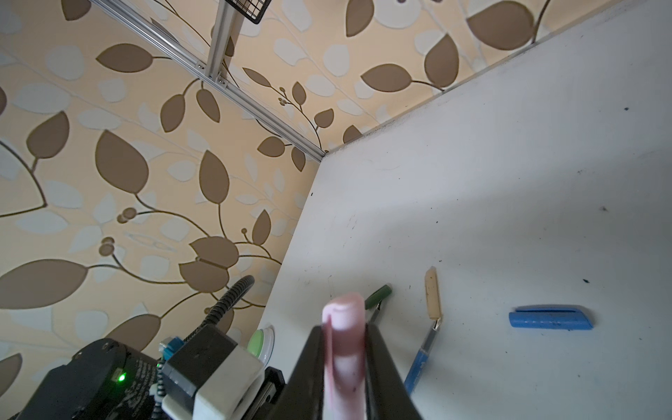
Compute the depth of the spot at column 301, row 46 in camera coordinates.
21.3 inches
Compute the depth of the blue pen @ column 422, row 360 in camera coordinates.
11.1 inches
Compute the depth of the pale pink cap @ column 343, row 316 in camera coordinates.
3.4 inches
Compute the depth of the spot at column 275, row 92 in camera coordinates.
27.9 inches
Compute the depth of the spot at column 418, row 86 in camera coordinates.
20.7 inches
